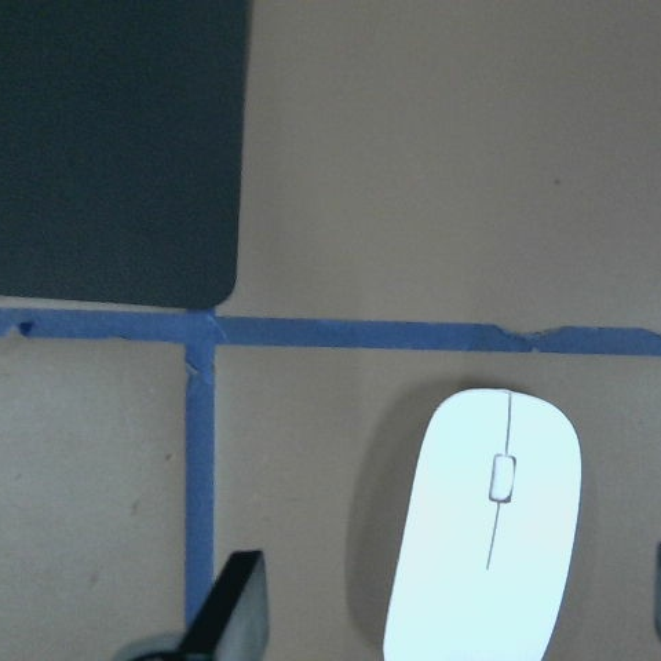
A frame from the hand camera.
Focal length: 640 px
What's the straight-line gap from fingertip to the mouse?
[A] 3 centimetres
[B] 5 centimetres
=> [B] 5 centimetres
